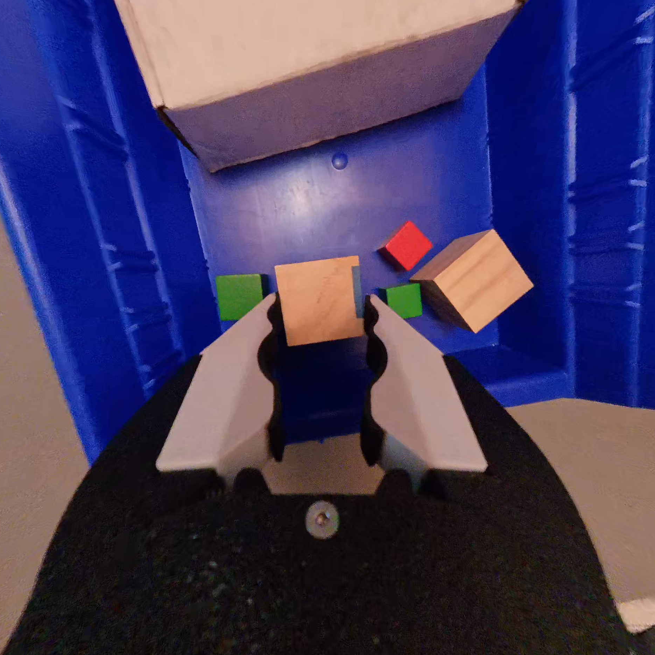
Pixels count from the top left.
Distance of the surface at [361, 568] from camera < 70 millimeters? Answer yes or no.
=> Yes
What distance is the surface at [396, 27] from the camera at?
=> 112 millimeters
Can you tell how far the surface at [195, 29] is from the camera?
=> 108 millimeters
